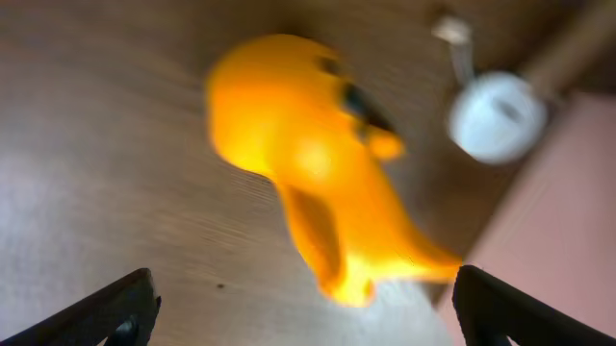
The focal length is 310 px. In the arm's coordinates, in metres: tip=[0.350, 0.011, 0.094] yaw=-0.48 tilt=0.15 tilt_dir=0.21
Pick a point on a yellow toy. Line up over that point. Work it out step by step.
Yellow toy: pixel (287, 134)
Spot straight below the gripper: (294, 205)
Gap right in the image ≈ -0.004 m
Gap up in the image ≈ 0.035 m
Image right, in the arm's axes = (cos(yaw), sin(yaw)) = (cos(-0.48), sin(-0.48)) = (0.887, -0.462)
Image up, in the arm's axes = (-sin(yaw), cos(yaw)) = (0.462, 0.887)
Move = gap right × image right + gap up × image up = -0.004 × (0.887, -0.462) + 0.035 × (0.462, 0.887) = (0.013, 0.033) m
Goal = tip + move = (0.350, 0.011) + (0.013, 0.033) = (0.363, 0.044) m
Distance to move = √(0.013² + 0.033²) = 0.035 m
Lined up to begin with (within 0.02 m)? 0.035 ≥ 0.02, so no
